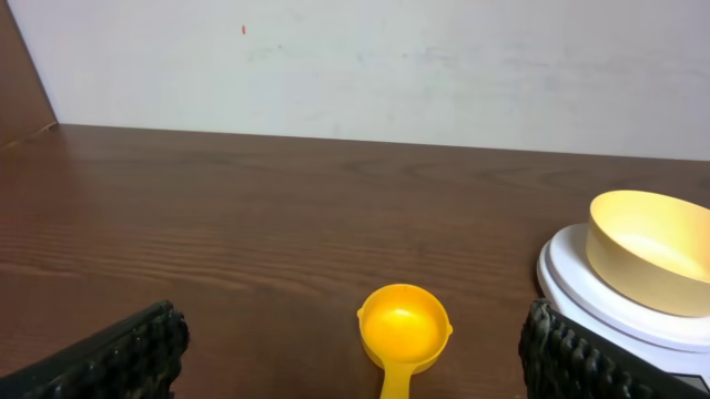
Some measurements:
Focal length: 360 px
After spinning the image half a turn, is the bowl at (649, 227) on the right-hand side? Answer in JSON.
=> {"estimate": "no"}
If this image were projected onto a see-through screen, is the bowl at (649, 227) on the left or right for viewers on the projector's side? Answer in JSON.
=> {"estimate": "right"}
